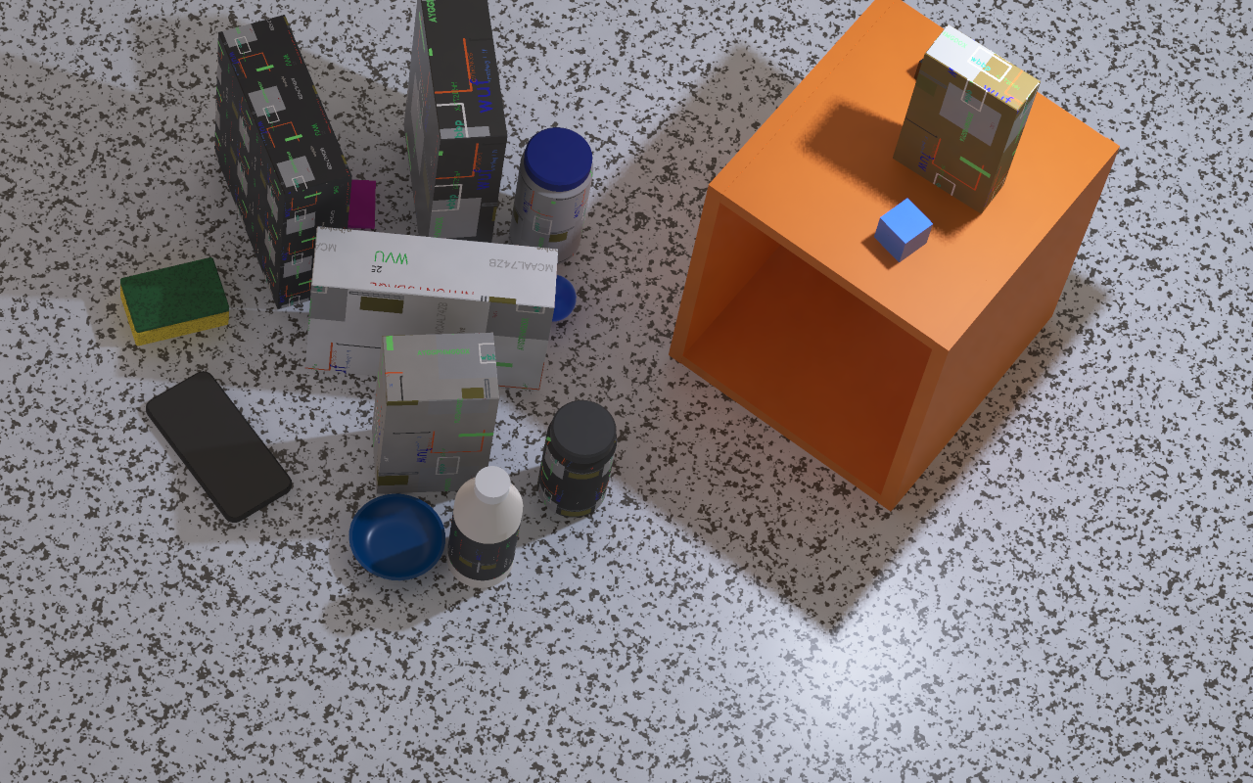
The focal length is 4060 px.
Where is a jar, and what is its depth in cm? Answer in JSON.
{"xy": [552, 192], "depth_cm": 359.5}
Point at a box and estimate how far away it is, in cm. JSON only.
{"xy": [454, 120], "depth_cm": 349.9}
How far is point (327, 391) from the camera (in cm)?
362.2
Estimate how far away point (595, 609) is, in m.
3.55
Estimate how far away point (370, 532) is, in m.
3.56
